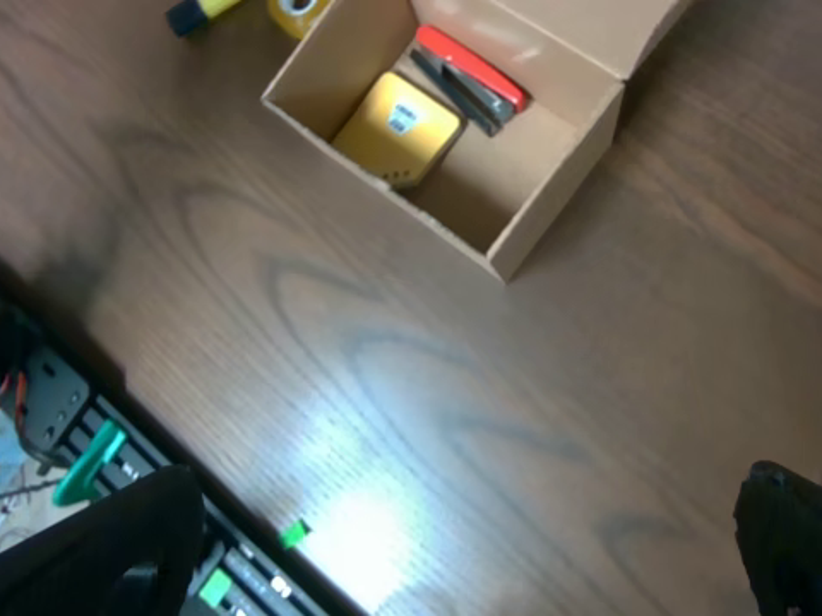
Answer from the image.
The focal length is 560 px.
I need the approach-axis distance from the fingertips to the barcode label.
384 mm.
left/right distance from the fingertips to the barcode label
Left 48 mm.
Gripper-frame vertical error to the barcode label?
Up 24 mm.
